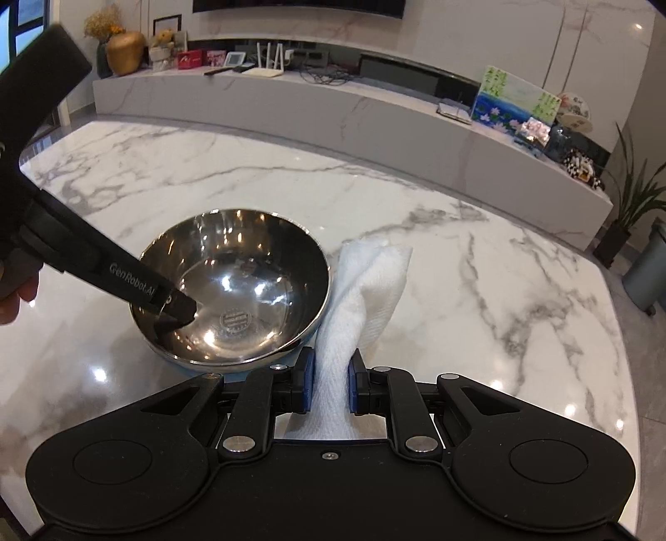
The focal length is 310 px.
Do you have the white marble desk in sight?
yes
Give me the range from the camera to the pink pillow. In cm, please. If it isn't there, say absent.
absent
Locate the white paper towel and estimate the distance from the camera (cm). If it isn't there, say absent.
<358, 291>, 15.0 cm
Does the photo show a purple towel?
no
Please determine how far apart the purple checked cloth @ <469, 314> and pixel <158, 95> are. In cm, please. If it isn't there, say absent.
absent
Do you have the shiny round steel bowl in sight?
yes
Tell me which of pixel <374, 310> and pixel <344, 117> sits nearer to the lens.
pixel <374, 310>
